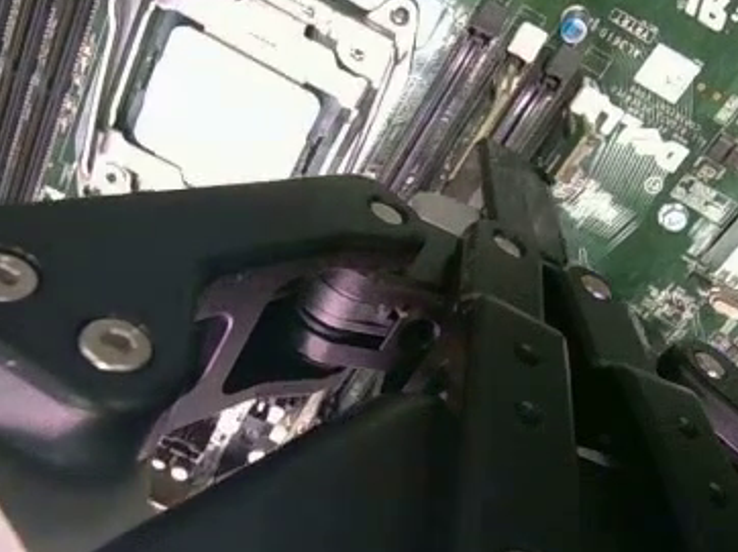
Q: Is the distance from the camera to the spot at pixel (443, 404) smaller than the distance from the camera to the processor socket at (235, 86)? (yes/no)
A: yes
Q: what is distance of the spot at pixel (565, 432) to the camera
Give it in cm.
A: 8.5 centimeters
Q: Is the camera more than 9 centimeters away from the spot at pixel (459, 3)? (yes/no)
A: yes
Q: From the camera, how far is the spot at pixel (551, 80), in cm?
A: 19.0 centimeters
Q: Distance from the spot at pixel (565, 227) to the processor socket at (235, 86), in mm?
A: 99 millimeters
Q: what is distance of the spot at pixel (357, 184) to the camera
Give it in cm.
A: 12.4 centimeters
